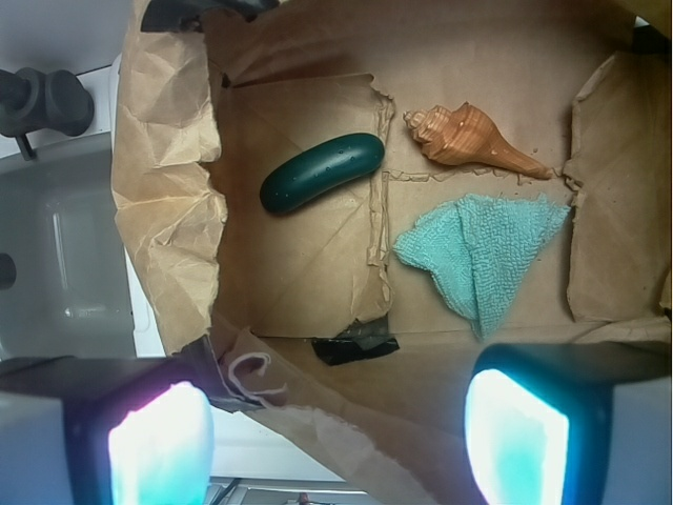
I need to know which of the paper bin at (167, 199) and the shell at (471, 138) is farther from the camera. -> The shell.
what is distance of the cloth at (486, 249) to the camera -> 0.169 m.
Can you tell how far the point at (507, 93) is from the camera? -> 0.184 m.
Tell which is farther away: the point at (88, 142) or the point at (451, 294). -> The point at (88, 142).
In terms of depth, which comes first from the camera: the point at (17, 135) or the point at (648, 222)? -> The point at (648, 222).
